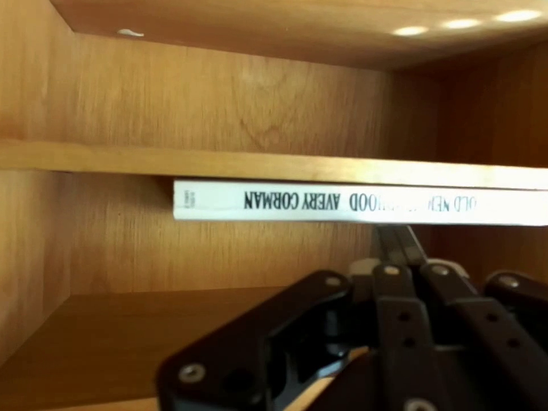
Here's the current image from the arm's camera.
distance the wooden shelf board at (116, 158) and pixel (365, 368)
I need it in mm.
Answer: about 101 millimeters
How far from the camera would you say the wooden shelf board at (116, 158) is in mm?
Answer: about 141 millimeters
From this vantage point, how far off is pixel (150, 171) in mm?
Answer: about 143 millimeters
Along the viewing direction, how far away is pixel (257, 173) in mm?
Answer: about 151 millimeters
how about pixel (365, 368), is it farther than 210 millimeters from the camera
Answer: nope
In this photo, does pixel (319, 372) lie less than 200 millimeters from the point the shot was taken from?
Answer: yep
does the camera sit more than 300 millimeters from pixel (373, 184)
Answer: nope
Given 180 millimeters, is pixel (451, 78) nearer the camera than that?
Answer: nope
